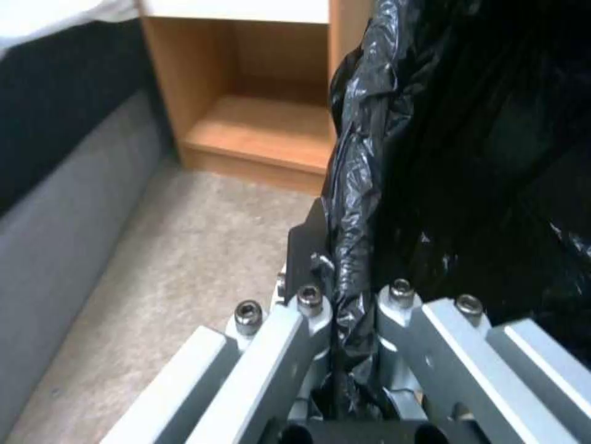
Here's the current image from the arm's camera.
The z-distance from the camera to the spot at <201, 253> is 23 in.
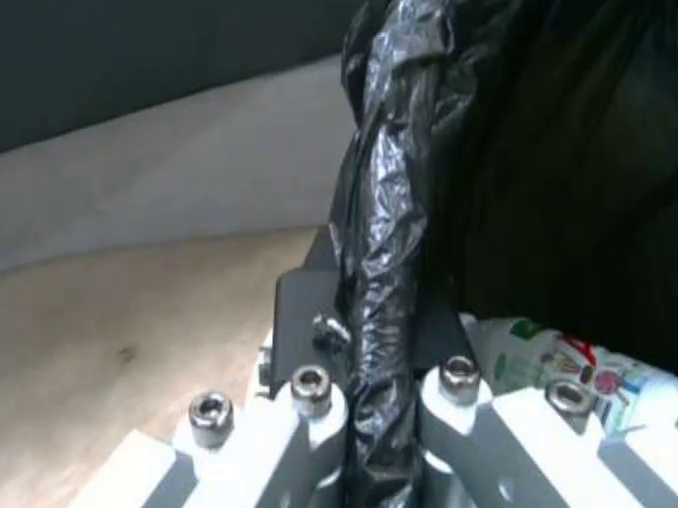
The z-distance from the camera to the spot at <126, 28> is 15 in.
